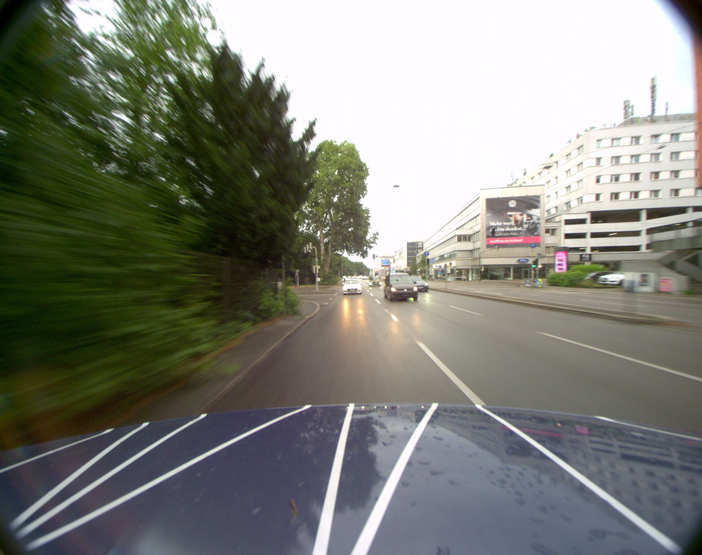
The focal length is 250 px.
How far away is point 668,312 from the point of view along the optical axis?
9.72 m

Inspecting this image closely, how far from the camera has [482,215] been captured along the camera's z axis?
163 ft

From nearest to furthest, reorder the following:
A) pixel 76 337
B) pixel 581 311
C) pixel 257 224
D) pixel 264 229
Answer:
1. pixel 76 337
2. pixel 257 224
3. pixel 264 229
4. pixel 581 311

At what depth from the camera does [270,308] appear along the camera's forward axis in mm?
8970

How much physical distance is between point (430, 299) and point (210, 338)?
45.9 feet

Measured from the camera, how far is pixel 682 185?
44.3 metres

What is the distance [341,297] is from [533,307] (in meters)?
13.8

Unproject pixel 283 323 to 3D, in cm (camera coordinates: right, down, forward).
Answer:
(-244, 152, 874)

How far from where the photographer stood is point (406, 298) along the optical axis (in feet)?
57.8

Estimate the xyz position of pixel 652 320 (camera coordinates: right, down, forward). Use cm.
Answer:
(891, 119, 733)

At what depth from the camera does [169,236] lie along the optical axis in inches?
180

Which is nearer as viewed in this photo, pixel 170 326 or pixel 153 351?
pixel 153 351

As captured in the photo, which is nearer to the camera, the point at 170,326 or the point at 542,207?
the point at 170,326

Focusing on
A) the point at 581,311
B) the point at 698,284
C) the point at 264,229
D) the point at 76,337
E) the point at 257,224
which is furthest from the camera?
the point at 698,284

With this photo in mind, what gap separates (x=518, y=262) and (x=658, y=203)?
2537 cm

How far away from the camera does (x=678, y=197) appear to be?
44627 millimetres

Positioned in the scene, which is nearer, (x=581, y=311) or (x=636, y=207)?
(x=581, y=311)

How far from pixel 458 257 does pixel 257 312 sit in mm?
55543

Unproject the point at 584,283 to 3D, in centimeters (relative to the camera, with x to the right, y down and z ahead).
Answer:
(2301, 35, 2445)

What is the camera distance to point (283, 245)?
23.0 feet

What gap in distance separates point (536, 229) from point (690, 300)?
132 ft

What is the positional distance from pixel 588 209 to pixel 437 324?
58.8m

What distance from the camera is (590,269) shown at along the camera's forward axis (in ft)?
91.0
